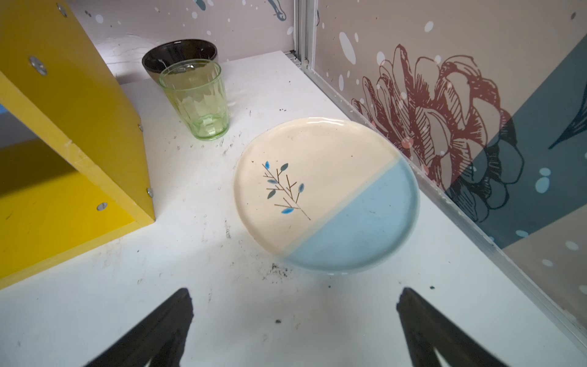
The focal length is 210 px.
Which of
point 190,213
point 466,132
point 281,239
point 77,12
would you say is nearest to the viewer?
point 281,239

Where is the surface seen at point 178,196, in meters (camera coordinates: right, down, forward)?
(-0.136, 0.017, 0.241)

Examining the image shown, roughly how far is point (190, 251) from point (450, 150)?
33.7cm

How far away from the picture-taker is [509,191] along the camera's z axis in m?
0.23

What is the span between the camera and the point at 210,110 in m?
0.26

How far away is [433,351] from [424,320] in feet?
0.04

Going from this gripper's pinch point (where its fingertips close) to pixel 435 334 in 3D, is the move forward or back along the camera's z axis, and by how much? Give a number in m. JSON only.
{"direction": "back", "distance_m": 0.023}

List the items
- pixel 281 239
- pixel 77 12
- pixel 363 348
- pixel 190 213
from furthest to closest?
pixel 77 12
pixel 190 213
pixel 281 239
pixel 363 348

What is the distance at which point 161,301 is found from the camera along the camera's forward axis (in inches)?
7.04

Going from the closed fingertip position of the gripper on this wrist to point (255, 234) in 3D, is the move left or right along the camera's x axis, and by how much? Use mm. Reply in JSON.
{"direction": "left", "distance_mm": 39}

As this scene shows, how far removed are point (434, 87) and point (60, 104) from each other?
1.212 ft

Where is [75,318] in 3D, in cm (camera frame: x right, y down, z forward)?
(-18.2, 10.6, 17.1)

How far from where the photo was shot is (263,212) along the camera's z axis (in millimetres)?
221

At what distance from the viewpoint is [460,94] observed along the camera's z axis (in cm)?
24.4

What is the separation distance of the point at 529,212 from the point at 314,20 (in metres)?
0.48

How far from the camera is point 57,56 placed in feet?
0.51

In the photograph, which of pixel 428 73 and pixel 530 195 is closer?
pixel 530 195

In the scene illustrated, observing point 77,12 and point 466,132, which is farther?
point 77,12

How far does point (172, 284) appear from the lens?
0.19 meters

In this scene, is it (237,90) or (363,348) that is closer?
(363,348)

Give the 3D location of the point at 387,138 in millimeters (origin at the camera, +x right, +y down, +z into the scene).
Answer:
(169, -72, 374)

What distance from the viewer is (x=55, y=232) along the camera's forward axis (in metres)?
0.20

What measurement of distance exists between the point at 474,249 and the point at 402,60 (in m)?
0.25

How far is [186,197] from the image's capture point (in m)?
0.24

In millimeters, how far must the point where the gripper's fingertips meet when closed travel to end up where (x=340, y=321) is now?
101

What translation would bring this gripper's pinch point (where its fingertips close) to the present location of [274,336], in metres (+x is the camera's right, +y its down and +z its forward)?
(-0.017, 0.065, 0.069)

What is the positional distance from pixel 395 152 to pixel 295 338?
0.22 m
